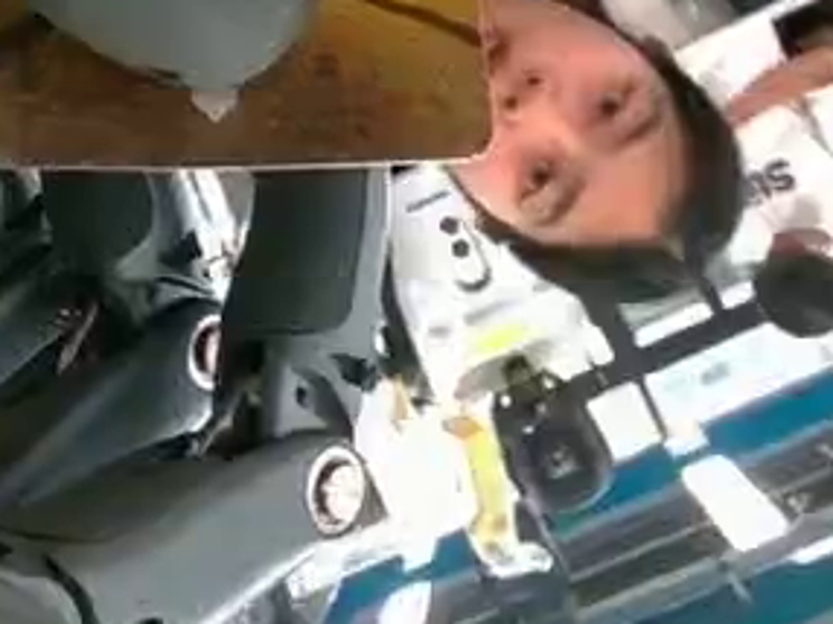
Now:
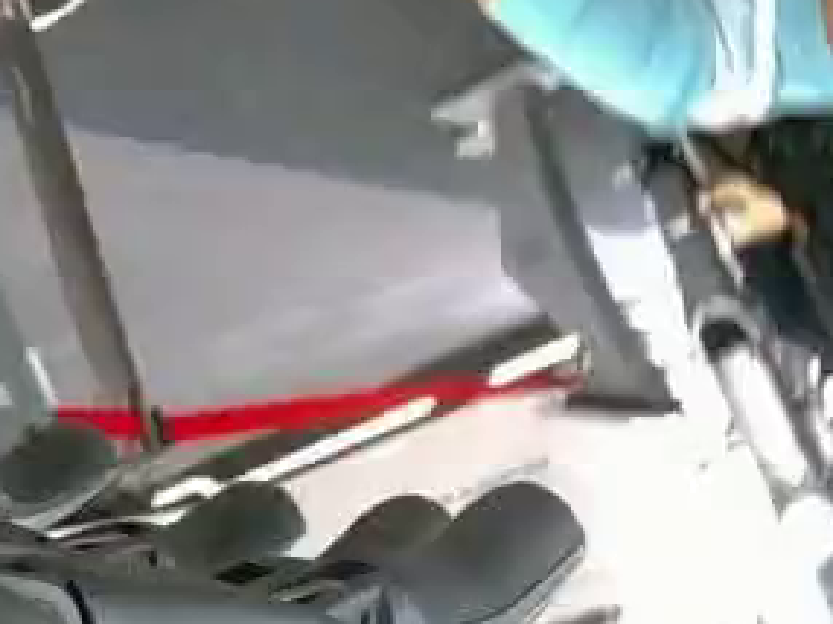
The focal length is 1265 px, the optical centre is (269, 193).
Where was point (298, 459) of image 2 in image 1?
out of view
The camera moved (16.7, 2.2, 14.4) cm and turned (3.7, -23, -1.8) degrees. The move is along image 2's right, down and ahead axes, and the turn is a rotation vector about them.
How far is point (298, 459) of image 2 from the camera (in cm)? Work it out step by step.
In image 1: out of view, so can't triangulate
Estimated depth ≈ 801.5 cm
